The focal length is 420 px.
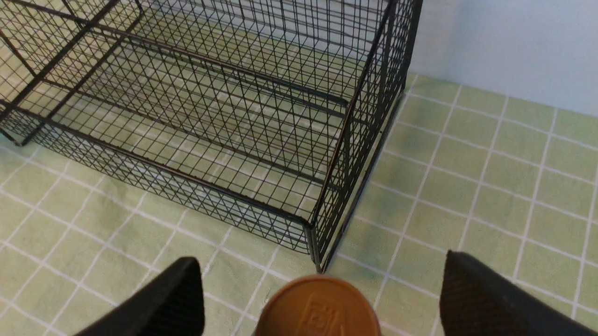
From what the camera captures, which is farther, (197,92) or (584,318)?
(197,92)

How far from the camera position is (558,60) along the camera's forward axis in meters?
0.40

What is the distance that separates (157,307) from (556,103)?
46.5cm

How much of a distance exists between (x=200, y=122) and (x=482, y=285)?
1.360 ft

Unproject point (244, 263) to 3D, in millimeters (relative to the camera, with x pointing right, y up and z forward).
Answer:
(-57, -78, 376)

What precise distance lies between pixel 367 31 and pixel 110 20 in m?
0.34

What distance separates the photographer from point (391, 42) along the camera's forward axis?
12.99 inches

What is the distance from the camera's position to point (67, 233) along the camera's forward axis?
0.41 metres

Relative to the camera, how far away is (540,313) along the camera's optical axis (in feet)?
0.27

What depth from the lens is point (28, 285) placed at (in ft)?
1.27

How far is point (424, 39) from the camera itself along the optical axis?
0.44 metres

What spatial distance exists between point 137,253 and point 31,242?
11.1cm

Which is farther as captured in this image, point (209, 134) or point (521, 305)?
point (209, 134)

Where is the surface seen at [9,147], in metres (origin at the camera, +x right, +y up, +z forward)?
(-0.334, 0.031, 0.474)

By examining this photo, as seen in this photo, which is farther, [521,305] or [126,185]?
[126,185]

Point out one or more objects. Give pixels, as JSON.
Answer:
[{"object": "gold cap", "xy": [318, 308]}]

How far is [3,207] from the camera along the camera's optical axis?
0.44 metres

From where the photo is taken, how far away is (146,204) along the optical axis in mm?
421
